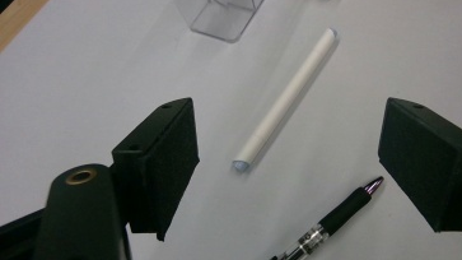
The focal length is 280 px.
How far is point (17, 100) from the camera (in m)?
0.29
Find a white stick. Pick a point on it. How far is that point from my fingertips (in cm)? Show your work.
Where the fingertips would meet: at (294, 132), depth ≈ 11.2 cm
White stick: at (289, 94), depth ≈ 22.6 cm
Forward = object depth − fingertip depth = 22.6 − 11.2 = 11.4 cm
Right of the fingertips ≈ 0.6 cm
Down from the fingertips ≈ -2.9 cm
Straight-line distance = √(forward² + right² + down²) = √(11.4² + 0.6² + (-2.9)²) = 11.8 cm
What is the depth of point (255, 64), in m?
0.26
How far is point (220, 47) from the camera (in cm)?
27.3
